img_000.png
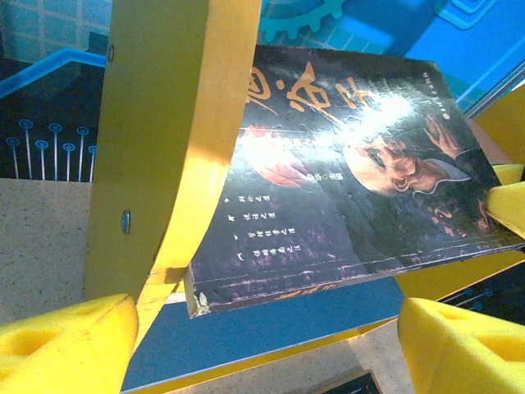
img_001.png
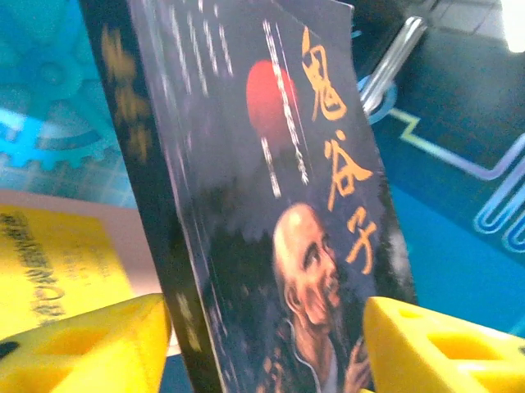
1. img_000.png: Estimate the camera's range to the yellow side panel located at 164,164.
I'd say 3.5 inches.
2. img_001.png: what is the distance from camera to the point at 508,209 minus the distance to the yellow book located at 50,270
13.3 inches.
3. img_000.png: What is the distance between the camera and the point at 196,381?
Looks like 18.3 inches.
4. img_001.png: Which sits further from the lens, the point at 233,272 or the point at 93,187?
The point at 93,187 is the more distant one.
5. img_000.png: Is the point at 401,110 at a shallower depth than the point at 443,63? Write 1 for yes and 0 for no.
1
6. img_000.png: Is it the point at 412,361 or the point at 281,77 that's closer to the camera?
That would be the point at 412,361.
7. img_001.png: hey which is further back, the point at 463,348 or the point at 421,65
Probably the point at 421,65.
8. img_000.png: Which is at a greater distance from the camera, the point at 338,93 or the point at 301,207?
The point at 338,93 is further.
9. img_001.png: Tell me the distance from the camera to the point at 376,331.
Around 3.3 inches.
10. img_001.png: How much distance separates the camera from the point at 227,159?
About 3.9 inches from the camera.
